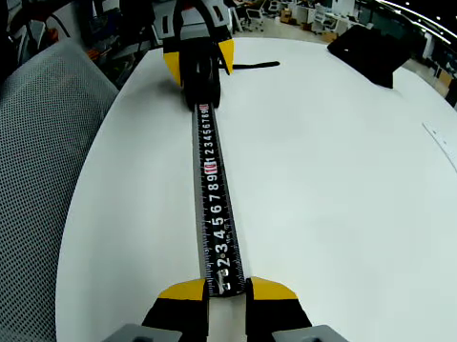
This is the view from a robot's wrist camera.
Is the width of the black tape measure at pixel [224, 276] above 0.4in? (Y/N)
Y
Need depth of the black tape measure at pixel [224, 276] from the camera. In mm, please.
117mm
